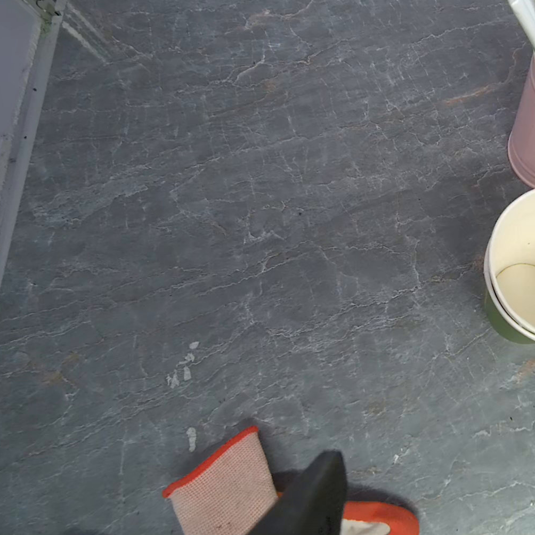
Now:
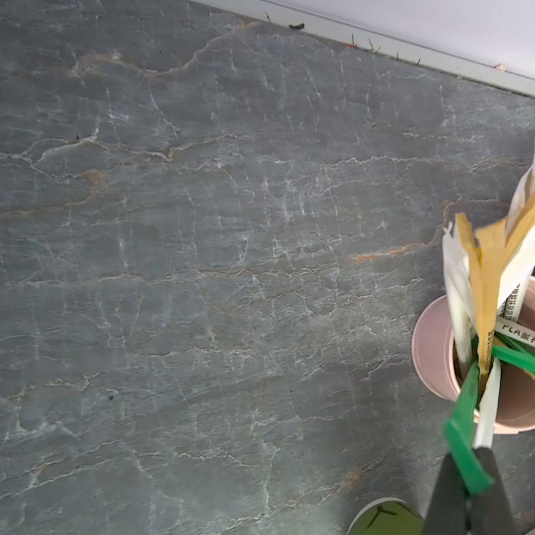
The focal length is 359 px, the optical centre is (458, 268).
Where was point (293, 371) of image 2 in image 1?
[418, 185]
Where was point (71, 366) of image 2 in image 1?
[273, 196]
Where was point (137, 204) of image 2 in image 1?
[294, 94]
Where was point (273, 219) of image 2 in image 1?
[382, 86]
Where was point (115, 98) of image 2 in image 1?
[271, 35]
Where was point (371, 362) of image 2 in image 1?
[477, 173]
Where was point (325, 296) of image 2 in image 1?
[430, 131]
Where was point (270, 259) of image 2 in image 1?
[386, 112]
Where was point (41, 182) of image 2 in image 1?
[239, 92]
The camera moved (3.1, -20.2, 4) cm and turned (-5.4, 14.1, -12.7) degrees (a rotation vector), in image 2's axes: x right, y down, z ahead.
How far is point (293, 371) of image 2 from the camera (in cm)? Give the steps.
Same point in image 1: (418, 185)
Lens distortion: small, but non-square pixels can throw off triangulation
Depth ≈ 28.7 cm
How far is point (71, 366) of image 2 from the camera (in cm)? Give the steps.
Same point in image 1: (273, 196)
Lens distortion: small, but non-square pixels can throw off triangulation
Depth ≈ 24.2 cm
